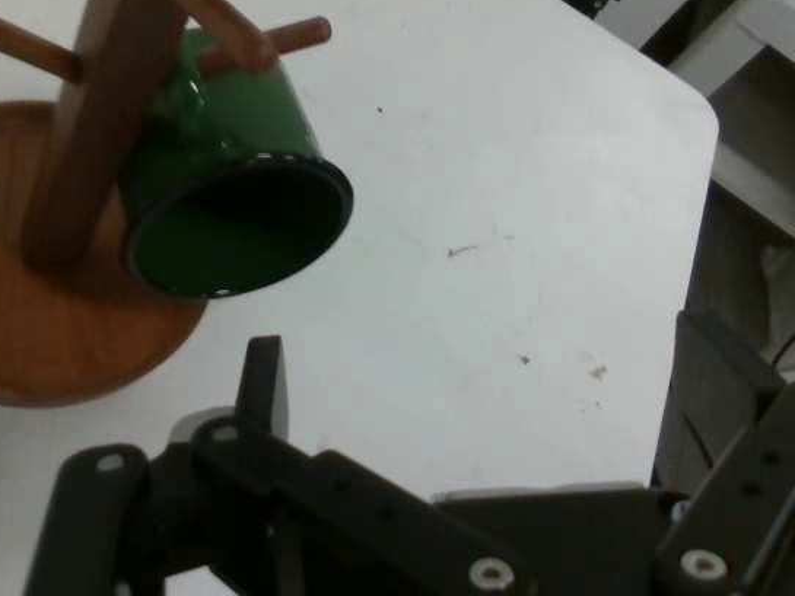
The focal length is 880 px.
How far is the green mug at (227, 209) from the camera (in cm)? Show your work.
Actual span ≈ 9.7 cm
Endpoints: (187, 296), (288, 81)
Span in the image = √((288 - 187)² + (296 - 81)²) = 238 px
Distance = focal length × actual span / span in the image = 880 × 9.7 / 238 = 35.9 cm
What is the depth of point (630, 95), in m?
0.650
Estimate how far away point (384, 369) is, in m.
0.437
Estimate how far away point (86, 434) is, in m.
0.364
